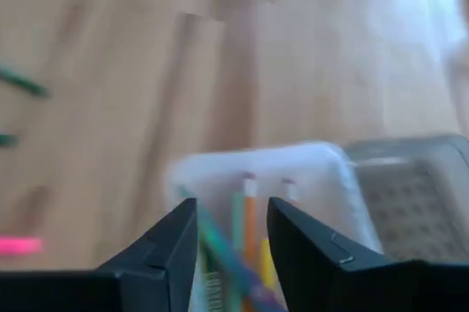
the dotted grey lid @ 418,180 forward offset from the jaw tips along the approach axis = 13.9 cm
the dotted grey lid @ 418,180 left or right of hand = right
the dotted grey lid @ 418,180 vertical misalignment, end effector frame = 5.3 cm down
